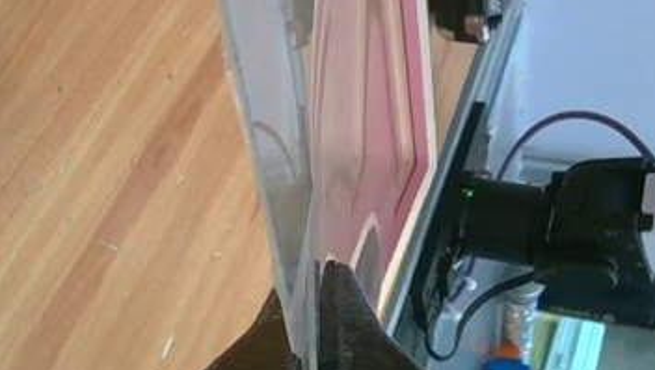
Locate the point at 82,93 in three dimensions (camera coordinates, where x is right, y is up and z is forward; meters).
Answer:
(-0.061, 0.023, 0.199)

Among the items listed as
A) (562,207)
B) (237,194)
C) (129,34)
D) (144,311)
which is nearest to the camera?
(129,34)

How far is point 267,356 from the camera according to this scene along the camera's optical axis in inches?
3.79

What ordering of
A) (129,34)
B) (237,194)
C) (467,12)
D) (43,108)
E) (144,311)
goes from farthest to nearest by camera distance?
(467,12), (237,194), (144,311), (129,34), (43,108)

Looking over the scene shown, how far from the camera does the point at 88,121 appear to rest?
0.667 feet

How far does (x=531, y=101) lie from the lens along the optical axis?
36.94 inches

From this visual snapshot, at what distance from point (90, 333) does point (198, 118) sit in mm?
76

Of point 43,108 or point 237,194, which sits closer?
point 43,108

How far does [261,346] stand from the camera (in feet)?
0.33

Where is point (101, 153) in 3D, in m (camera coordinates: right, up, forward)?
(-0.059, 0.008, 0.210)

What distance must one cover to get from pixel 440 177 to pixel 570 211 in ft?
0.32

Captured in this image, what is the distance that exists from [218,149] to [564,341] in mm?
4151

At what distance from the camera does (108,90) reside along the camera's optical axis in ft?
0.69

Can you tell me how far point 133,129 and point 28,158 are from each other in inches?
1.61

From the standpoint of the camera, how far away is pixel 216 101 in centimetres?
26.3

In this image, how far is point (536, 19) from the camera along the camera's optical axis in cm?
85.1

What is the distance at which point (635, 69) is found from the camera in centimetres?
85.1

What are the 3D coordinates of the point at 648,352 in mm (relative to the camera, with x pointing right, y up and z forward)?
(1758, -918, 4408)

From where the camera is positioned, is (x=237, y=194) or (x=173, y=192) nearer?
(x=173, y=192)

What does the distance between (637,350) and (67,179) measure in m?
4.67

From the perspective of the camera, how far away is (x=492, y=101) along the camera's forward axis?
0.74 meters

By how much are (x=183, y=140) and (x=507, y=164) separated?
66.9cm
